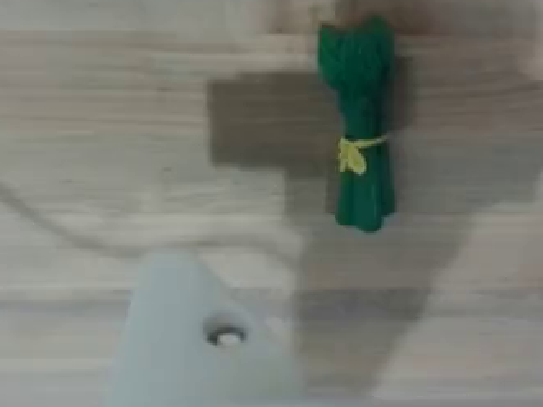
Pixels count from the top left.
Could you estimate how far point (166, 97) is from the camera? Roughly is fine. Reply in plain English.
Relative to the camera, point (166, 97) sits at a depth of 11 in.
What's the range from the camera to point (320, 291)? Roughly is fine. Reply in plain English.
Point (320, 291) is at a depth of 13 in.
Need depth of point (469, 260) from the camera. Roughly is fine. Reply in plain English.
Point (469, 260) appears at a camera distance of 12 in.
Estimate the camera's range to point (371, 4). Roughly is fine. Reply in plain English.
The distance from the camera to point (371, 4) is 11 in.
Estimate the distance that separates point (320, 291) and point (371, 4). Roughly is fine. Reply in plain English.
A string stretched from point (320, 291) to point (371, 4) would measure 6 in.
